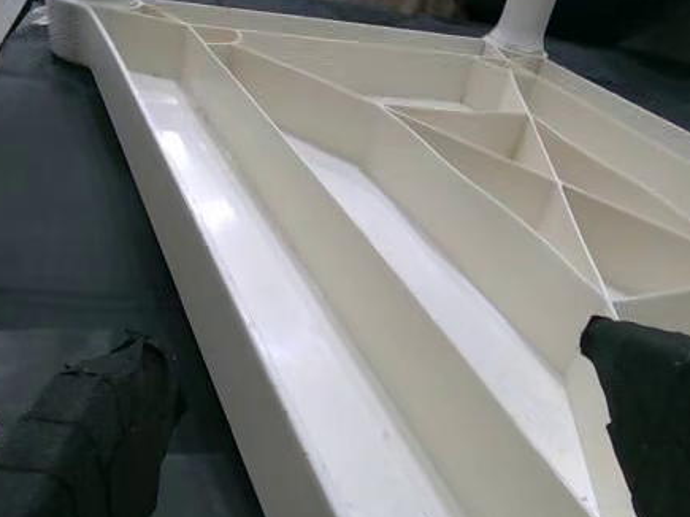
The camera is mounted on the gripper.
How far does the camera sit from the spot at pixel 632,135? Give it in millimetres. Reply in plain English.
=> Measured from the camera, the spot at pixel 632,135 is 380 millimetres away.
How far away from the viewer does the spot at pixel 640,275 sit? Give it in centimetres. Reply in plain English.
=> The estimated depth of the spot at pixel 640,275 from the camera is 25.2 centimetres.
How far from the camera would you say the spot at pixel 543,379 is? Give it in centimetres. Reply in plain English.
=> Along the camera's viewing axis, the spot at pixel 543,379 is 19.4 centimetres out.
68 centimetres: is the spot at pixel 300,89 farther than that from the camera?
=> No
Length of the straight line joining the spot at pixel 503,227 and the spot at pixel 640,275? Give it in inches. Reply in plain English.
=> The segment joining the spot at pixel 503,227 and the spot at pixel 640,275 has a length of 2.5 inches.
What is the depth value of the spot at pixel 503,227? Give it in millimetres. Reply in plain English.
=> The distance between the lens and the spot at pixel 503,227 is 232 millimetres.
